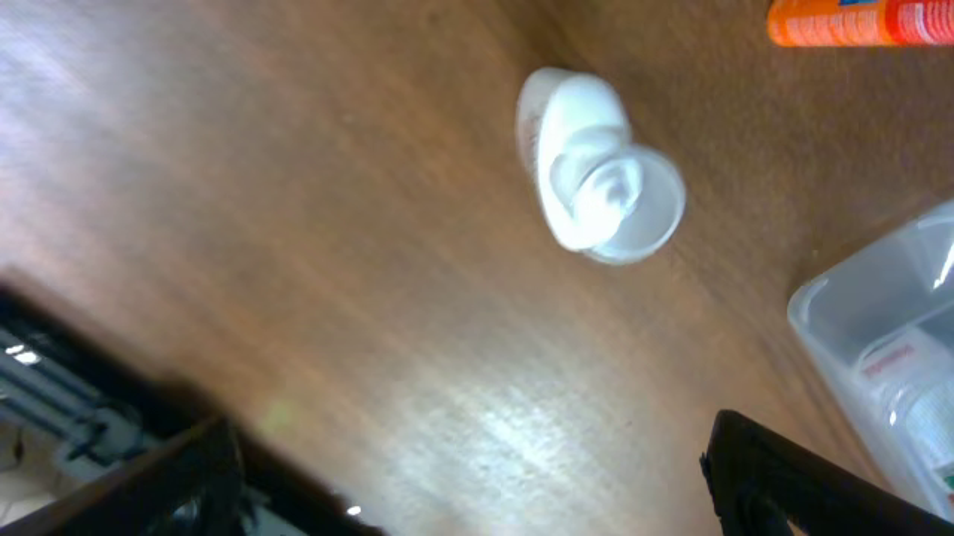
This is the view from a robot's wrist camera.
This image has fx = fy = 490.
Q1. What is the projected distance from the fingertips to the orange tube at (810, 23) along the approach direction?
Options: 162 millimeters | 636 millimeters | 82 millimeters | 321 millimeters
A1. 162 millimeters

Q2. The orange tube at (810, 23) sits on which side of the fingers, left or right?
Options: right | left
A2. right

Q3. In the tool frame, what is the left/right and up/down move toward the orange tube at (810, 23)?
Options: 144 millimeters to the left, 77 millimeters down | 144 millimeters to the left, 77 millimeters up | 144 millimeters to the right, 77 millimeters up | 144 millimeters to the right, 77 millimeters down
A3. 144 millimeters to the right, 77 millimeters up

